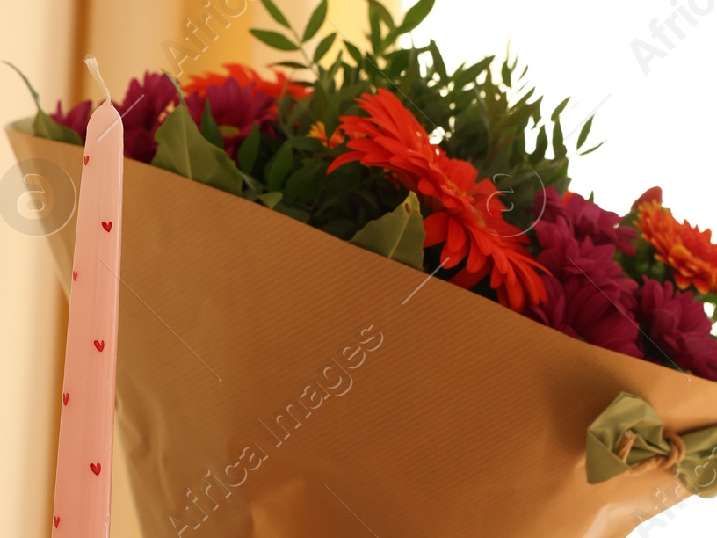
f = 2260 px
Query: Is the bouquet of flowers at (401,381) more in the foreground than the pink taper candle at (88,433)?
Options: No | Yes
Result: No
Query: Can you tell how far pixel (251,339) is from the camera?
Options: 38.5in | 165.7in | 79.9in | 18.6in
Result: 38.5in
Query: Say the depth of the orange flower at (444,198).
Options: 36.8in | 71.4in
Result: 36.8in
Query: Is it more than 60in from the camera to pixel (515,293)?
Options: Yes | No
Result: No
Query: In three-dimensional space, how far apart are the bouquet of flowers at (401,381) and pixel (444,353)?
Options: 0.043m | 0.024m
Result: 0.024m
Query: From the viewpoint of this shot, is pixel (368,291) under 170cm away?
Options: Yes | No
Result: Yes
